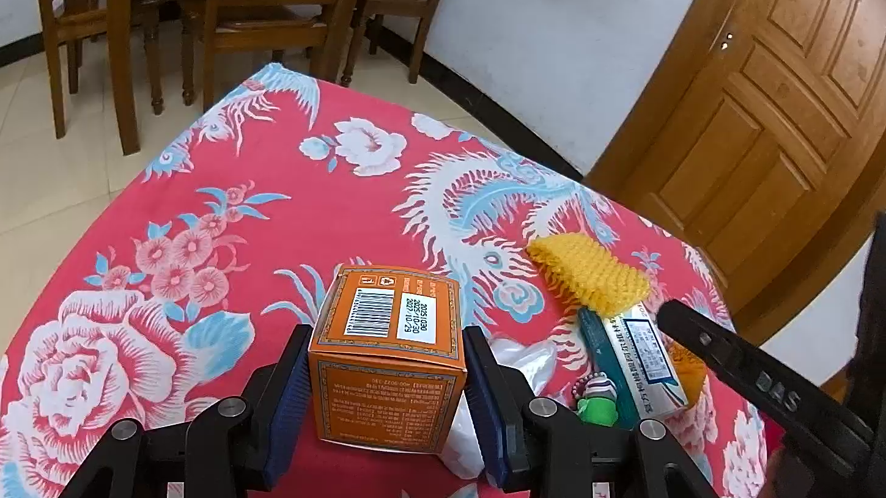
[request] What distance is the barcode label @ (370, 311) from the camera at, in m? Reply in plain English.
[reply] From where the picture was taken, the barcode label @ (370, 311) is about 0.111 m away.
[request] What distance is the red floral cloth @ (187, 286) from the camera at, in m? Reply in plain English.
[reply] From where the picture was taken, the red floral cloth @ (187, 286) is about 0.166 m away.
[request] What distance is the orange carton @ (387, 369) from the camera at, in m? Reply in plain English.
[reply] From where the picture was taken, the orange carton @ (387, 369) is about 0.097 m away.
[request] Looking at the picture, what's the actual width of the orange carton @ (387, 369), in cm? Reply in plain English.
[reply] The orange carton @ (387, 369) is roughly 4.3 cm across.
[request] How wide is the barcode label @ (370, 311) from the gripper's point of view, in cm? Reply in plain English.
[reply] The barcode label @ (370, 311) has a width of 1.2 cm.
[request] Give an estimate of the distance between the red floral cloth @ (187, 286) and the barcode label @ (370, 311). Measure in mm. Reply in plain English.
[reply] Taking depth into account, the red floral cloth @ (187, 286) and the barcode label @ (370, 311) are 109 mm apart.
